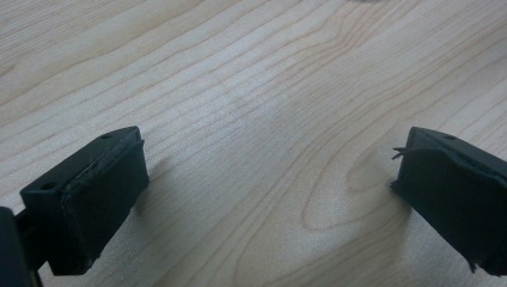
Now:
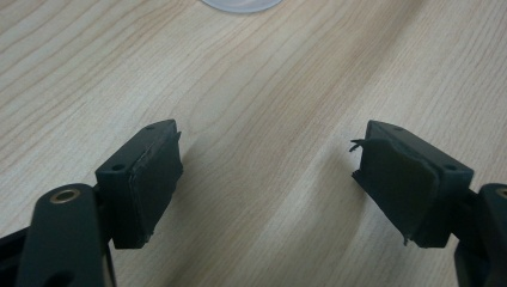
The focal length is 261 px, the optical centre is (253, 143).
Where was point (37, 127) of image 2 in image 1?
[187, 143]
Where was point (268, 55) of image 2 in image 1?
[442, 118]
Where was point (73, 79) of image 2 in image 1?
[228, 100]
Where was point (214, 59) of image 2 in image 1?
[380, 109]
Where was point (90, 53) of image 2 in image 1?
[248, 76]
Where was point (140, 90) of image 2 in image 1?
[296, 127]
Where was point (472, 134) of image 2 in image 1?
out of view
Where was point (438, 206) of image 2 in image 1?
on the gripper
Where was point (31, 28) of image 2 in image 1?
[196, 40]
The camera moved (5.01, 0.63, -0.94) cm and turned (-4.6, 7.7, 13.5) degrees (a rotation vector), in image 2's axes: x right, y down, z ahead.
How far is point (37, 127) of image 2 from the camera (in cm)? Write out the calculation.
Match in image 1: (187, 143)
Lens distortion: small
Without the rotation = (187, 143) rotated by (4.6, -7.7, -13.5) degrees = (148, 142)
Parallax in x = 148 - 37 = 111 px
Pixels from centre = 148 - 253 = -105 px
Depth = (focal length * move right - pixels from centre * move ahead) / parallax = (261 * 5.01 - (-105) * (-0.94)) / 111 = (1307.61 - 98.7) / 111 = 1208.91 / 111 = 10.9 cm
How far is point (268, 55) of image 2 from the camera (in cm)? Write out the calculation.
Match in image 1: (442, 118)
Lens distortion: small
Without the rotation = (442, 118) rotated by (4.6, -7.7, -13.5) degrees = (383, 63)
Parallax in x = 383 - 268 = 115 px
Pixels from centre = 383 - 253 = 130 px
Depth = (focal length * move right - pixels from centre * move ahead) / parallax = (261 * 5.01 - 130 * (-0.94)) / 115 = (1307.61 - (-122.2)) / 115 = 1429.81 / 115 = 12.4 cm
